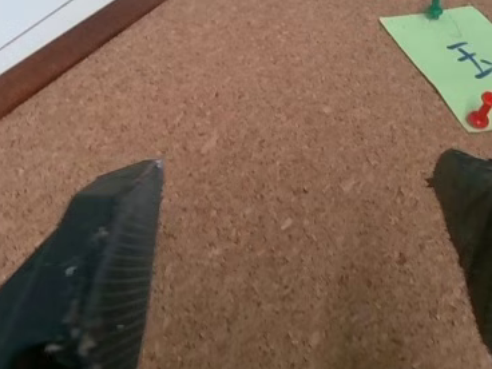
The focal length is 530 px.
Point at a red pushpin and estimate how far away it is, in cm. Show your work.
Pixel: (481, 111)
Opposite edges: (474, 128), (491, 91)
Size in pixels = √((491 − 474)² + (128 − 91)²) = 41 px
Actual size ≈ 1.5 cm
Distance = focal length × actual size ÷ size in pixels = 530 × 1.5 ÷ 41 = 19.4 cm
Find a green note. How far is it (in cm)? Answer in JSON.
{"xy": [476, 70], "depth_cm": 21.4}
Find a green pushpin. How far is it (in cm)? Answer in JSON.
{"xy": [435, 6], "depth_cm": 23.8}
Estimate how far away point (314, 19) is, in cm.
23.8
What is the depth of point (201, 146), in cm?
18.1
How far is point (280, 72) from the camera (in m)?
0.21
